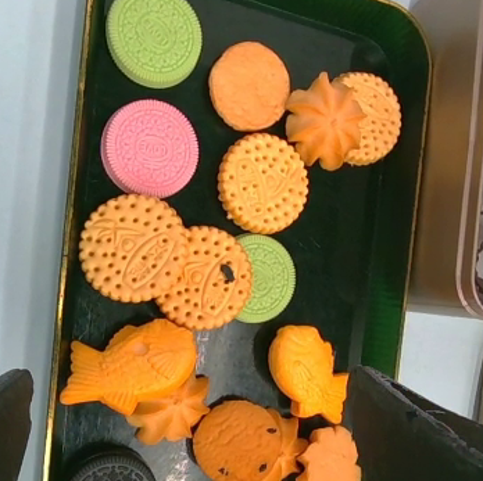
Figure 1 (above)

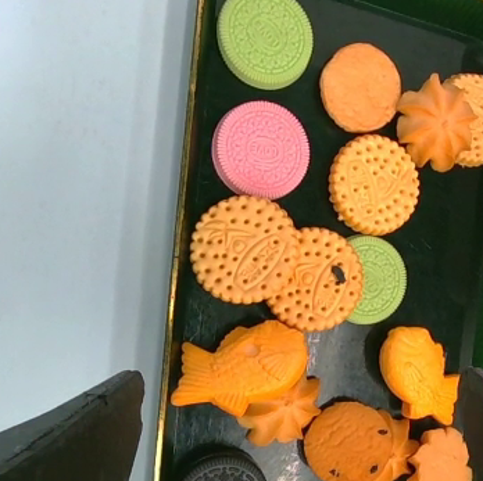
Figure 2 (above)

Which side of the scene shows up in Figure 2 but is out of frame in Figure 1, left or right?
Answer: Left
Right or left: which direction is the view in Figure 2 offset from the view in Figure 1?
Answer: Left
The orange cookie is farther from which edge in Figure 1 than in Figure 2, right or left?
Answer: Right
